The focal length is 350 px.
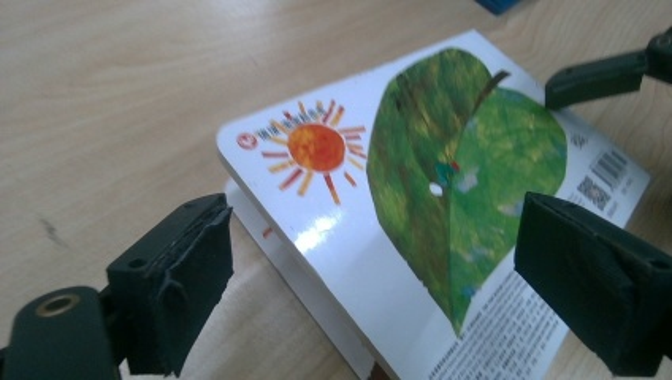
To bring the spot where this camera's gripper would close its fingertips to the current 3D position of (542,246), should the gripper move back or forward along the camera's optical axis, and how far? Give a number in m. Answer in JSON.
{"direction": "back", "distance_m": 0.031}

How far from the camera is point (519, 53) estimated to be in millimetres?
237

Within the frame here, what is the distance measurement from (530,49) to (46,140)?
0.291m

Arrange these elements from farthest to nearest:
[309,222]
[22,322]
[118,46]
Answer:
[118,46] > [309,222] > [22,322]

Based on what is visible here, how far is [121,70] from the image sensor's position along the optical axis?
17.4 cm

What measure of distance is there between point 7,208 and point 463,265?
17.8 centimetres

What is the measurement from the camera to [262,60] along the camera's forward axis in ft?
0.633

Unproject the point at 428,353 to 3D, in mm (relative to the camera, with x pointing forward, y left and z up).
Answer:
(106, -28, -51)

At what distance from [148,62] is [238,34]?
0.171ft

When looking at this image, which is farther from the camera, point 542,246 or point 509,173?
point 509,173

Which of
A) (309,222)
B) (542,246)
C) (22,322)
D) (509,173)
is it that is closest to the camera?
(22,322)

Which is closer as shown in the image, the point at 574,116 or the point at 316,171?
the point at 316,171

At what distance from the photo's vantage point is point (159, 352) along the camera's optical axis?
6.3 centimetres

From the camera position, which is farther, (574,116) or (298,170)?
(574,116)

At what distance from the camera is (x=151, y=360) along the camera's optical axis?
0.064 m

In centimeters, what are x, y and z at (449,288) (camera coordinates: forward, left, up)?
(11.7, -3.8, -3.4)

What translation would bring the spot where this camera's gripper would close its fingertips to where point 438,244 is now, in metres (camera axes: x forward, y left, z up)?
(0.010, -0.027, -0.012)

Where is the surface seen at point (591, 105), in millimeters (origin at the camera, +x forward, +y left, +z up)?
(225, -169, 56)

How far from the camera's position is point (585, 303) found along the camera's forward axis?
0.071 metres

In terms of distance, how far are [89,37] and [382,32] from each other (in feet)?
0.546

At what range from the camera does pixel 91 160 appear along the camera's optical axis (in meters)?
0.151

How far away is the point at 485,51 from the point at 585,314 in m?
0.164

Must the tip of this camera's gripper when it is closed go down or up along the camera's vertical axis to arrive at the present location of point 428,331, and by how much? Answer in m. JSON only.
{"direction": "down", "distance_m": 0.038}

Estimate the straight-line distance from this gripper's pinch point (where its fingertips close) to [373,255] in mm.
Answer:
15

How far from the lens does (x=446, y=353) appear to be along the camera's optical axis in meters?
0.107

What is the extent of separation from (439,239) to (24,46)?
8.52 inches

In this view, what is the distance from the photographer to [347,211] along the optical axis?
122mm
